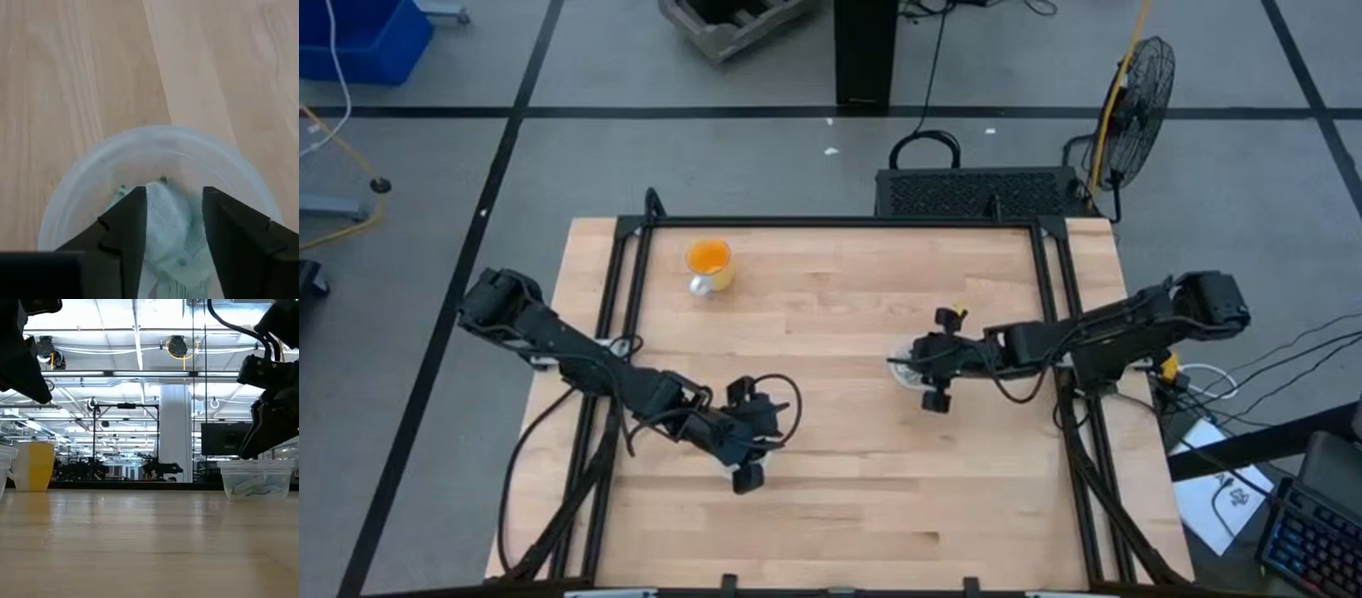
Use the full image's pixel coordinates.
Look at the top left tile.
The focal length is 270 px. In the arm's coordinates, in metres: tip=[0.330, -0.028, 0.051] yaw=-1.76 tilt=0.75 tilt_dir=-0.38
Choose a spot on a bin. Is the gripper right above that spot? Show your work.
Bin: pixel (80, 191)
Going straight down, the gripper lands at: (155, 210)
Gap right in the image ≈ -0.041 m
Gap up in the image ≈ 0.012 m
Image right, in the arm's axes = (cos(yaw), sin(yaw)) = (cos(-1.76), sin(-1.76)) = (-0.188, -0.982)
Image up, in the arm's axes = (-sin(yaw), cos(yaw)) = (0.982, -0.188)
Move = gap right * image right + gap up * image up = -0.041 * (-0.188, -0.982) + 0.012 * (0.982, -0.188) = (0.019, 0.038) m
Goal = tip + move = (0.330, -0.028) + (0.019, 0.038) = (0.349, 0.010) m
Distance to move = sqrt(0.019^2 + 0.038^2) = 0.042 m
Lined up (within 0.02 m)? 0.042 >= 0.02, so no
